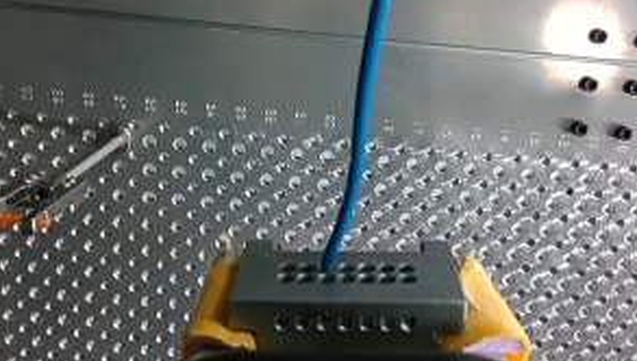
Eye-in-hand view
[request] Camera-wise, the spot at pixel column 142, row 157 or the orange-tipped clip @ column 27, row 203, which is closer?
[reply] orange-tipped clip @ column 27, row 203
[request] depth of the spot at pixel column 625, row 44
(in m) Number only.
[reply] 0.42
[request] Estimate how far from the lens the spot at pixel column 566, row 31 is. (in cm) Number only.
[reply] 42
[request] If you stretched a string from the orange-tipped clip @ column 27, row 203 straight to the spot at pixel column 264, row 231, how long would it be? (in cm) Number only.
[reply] 18
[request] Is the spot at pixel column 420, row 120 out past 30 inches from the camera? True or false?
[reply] False.
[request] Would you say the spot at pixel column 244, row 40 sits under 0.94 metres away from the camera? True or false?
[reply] True.
